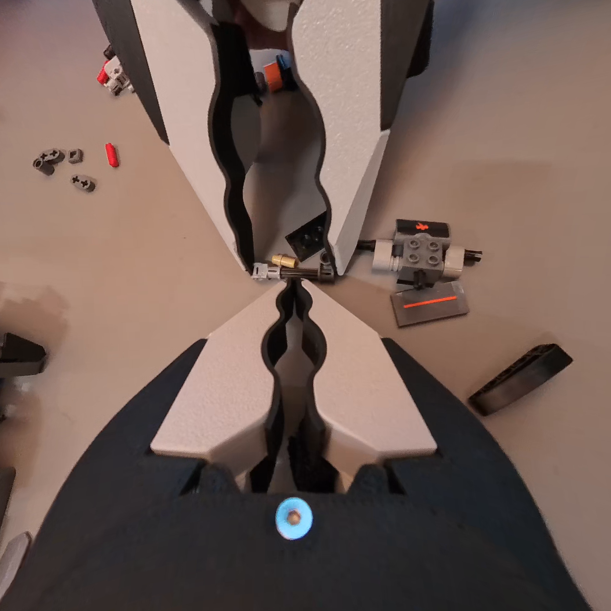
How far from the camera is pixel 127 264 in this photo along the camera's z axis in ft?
0.56

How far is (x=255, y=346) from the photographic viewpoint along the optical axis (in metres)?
0.09

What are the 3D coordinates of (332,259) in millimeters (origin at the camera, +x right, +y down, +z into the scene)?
(12, -21, 137)

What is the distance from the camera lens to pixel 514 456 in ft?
0.42

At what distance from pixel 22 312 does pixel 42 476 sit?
0.312 feet

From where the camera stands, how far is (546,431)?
127mm

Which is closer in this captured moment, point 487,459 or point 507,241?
point 487,459

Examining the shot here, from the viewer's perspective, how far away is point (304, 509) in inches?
1.97

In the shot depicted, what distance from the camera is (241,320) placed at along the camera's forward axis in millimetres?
103

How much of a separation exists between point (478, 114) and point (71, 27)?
28.1 cm

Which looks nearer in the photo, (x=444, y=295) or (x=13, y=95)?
(x=444, y=295)

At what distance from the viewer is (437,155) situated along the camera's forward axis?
0.515 ft

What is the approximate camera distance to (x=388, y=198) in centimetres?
15.6

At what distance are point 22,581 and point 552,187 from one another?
0.21 m

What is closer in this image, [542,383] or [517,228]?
[542,383]

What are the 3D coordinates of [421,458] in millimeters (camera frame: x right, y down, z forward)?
(24, 32, 62)

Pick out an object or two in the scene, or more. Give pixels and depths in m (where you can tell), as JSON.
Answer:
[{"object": "light grey connector", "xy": [262, 270], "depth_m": 0.152}, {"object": "grey studded block assembly", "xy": [416, 254], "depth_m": 0.129}, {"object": "red pin", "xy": [111, 154], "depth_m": 0.180}, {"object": "thin black axle", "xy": [300, 273]}, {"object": "dark grey connector", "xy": [326, 270], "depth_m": 0.148}, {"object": "black curved panel", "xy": [519, 378], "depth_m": 0.120}]

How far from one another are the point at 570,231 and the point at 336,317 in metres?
0.12
